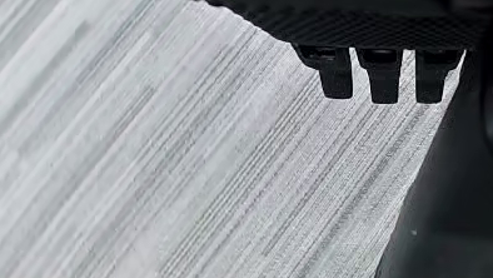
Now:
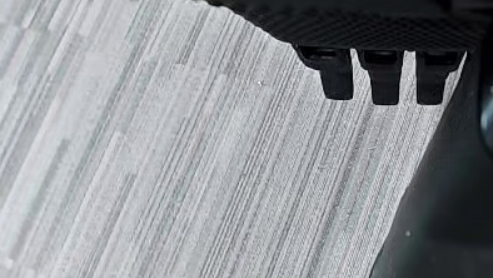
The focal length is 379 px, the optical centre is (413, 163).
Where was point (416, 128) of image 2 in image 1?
hidden
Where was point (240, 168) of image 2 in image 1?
[274, 122]
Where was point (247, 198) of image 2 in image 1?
[272, 155]
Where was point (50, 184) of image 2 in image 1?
[60, 71]
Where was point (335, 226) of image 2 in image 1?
[358, 213]
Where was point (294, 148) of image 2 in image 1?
[336, 120]
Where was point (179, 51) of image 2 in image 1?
out of view
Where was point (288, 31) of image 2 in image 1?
on the gripper
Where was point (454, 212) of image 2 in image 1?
on the gripper
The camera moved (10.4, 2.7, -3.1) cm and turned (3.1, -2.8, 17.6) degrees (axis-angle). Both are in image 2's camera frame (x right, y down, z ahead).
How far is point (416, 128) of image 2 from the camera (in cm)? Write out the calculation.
Same point in image 1: hidden, so can't triangulate
Estimated depth ≈ 64.0 cm
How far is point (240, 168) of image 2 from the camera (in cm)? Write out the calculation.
Same point in image 1: (274, 122)
Lens distortion: small
With the camera's turn undone = (274, 122) rotated by (-3.1, 2.8, -17.6) degrees = (292, 183)
Disparity in x = 292 − 240 = 52 px
Pixels from centre = 292 − 413 = -121 px
Depth = (focal length × move right − pixels from centre × move ahead) ÷ disparity = (379 × 10.4 − (-121) × (-3.1)) ÷ 52 = (3941.6 − 375.1) ÷ 52 = 3566.5 ÷ 52 = 68.6 cm
